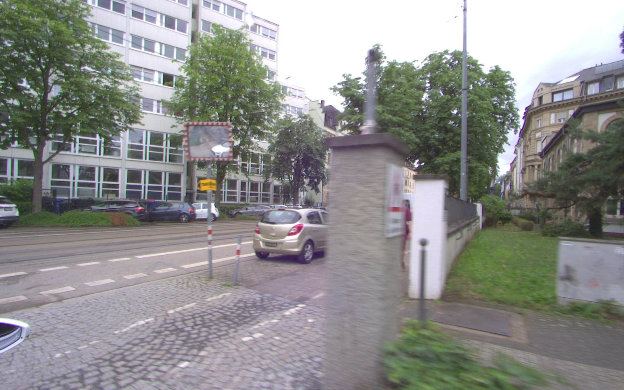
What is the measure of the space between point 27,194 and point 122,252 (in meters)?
17.6

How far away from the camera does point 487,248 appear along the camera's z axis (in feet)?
32.7

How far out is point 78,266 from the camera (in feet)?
24.0

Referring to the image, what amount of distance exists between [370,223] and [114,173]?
109 feet

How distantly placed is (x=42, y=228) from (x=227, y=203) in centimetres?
2462

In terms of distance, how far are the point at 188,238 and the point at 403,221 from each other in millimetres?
12344

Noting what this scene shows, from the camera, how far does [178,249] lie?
10.2 meters

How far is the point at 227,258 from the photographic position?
9191mm

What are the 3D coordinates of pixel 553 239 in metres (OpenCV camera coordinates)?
(11.39, 1.76, 15.07)

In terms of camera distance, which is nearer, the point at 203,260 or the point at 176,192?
the point at 203,260

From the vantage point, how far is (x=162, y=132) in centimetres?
3176

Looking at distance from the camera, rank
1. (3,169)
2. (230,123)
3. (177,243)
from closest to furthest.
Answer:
(230,123), (177,243), (3,169)

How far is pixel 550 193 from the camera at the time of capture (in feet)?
49.0

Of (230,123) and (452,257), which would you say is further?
(452,257)

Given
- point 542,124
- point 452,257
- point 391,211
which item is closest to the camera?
point 391,211

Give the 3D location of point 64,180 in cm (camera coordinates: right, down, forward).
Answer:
(-2140, -168, 2756)

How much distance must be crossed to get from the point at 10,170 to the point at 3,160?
958mm

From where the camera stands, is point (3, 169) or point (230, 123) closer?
point (230, 123)

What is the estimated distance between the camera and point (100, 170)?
2896 centimetres

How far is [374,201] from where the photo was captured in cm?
227

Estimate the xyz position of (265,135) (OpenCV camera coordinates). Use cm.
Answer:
(-451, -598, 3046)

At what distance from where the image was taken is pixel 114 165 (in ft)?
96.7

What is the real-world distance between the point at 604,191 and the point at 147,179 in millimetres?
33631
